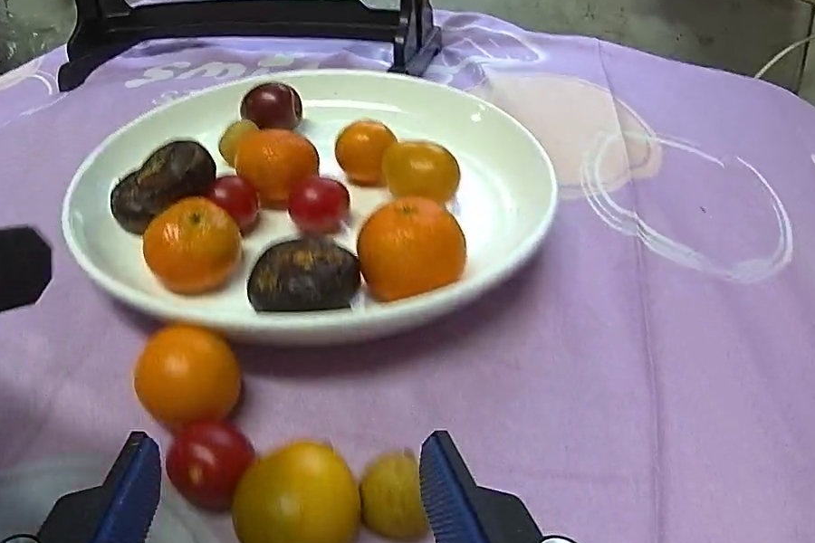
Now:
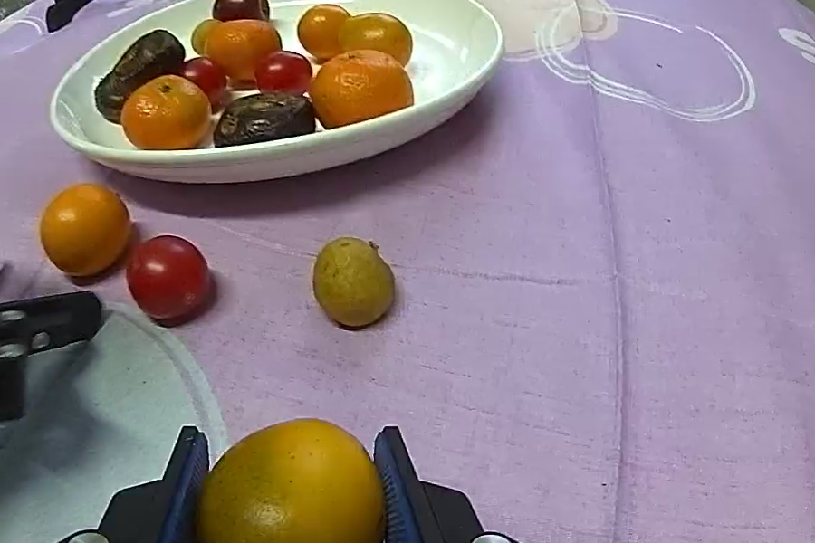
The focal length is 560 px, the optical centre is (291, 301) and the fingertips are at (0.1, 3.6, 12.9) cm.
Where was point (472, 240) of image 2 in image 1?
[517, 428]
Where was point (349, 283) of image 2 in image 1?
[401, 502]
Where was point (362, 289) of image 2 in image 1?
[414, 507]
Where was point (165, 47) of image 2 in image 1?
[194, 162]
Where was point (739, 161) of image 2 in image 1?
[780, 337]
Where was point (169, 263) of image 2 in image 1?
[217, 456]
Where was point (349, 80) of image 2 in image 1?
[404, 240]
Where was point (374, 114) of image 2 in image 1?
[426, 287]
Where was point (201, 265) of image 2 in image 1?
[249, 461]
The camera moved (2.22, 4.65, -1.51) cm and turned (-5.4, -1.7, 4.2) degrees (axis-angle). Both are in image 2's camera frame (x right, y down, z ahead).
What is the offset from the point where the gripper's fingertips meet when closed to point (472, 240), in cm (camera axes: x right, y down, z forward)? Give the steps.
In image 1: (517, 428)
Lens distortion: too large to triangulate
Depth ≈ 20.6 cm
Right of the camera ≈ 6.9 cm
Down from the camera ≈ -2.4 cm
From the fingertips = (right, down, depth) - fingertips = (6.9, -2.4, 20.6) - (0.1, 3.6, 12.9) = (6.8, -6.0, 7.7) cm
Between the fingers? no
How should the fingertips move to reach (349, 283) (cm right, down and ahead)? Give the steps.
In image 1: (401, 502)
Lens distortion: small
Without the rotation = (401, 502) rotated by (5.4, 1.7, -4.2) degrees = (427, 436)
Disparity in y = 436 - 283 = 153 px
Pixels from centre = 436 - 301 = 135 px
Depth = (focal length × move down - pixels from centre × move ahead) / disparity = (560 × 4.65 - 135 × (-1.51)) / 153 = (2604 - (-203.85)) / 153 = 2807.85 / 153 = 18.4 cm
Right of the camera = (x - centre x) × depth / focal length = (349 - 291) × 18.4 / 560 = 1.9 cm
Down from the camera = (y - centre y) × depth / focal length = (283 - 301) × 18.4 / 560 = -0.6 cm
From the fingertips = (right, down, depth) - fingertips = (1.9, -0.6, 18.4) - (0.1, 3.6, 12.9) = (1.8, -4.2, 5.5) cm
Between the fingers? no
